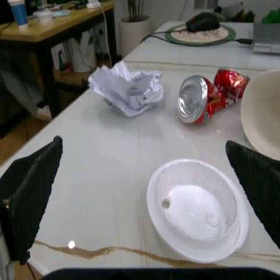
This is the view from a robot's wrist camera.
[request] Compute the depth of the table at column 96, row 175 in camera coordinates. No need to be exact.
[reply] about 24 centimetres
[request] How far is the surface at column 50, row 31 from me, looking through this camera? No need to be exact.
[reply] about 100 centimetres
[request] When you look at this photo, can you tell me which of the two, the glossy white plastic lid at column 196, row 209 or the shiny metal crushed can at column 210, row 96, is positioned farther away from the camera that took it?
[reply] the shiny metal crushed can
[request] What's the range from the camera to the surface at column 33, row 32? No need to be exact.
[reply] about 97 centimetres
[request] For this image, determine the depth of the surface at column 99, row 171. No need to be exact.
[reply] about 24 centimetres
